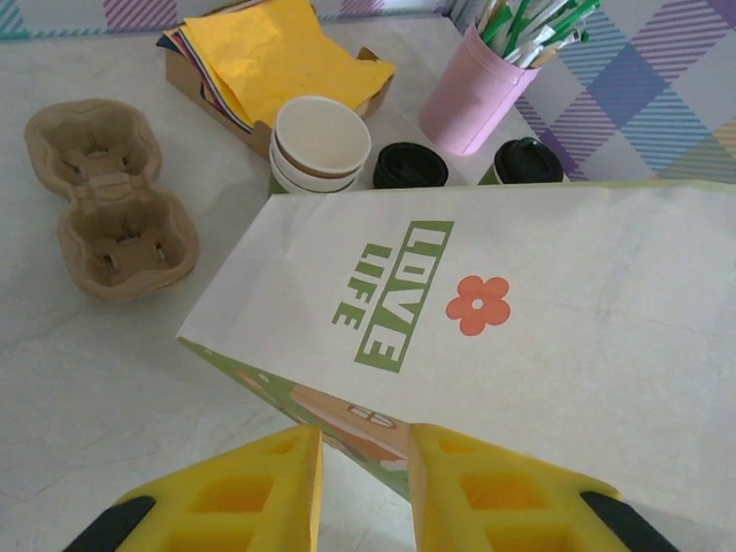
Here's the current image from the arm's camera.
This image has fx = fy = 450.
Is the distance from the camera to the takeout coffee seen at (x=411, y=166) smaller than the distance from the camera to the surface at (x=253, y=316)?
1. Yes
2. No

2

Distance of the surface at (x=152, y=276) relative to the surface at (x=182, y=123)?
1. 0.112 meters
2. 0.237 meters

2

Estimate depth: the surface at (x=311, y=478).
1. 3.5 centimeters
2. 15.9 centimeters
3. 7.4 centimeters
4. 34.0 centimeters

3

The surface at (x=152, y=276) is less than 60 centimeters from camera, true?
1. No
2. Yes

2

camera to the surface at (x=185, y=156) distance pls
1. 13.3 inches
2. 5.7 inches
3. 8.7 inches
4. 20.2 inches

4

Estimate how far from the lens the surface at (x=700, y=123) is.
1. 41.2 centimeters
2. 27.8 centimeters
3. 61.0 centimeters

3

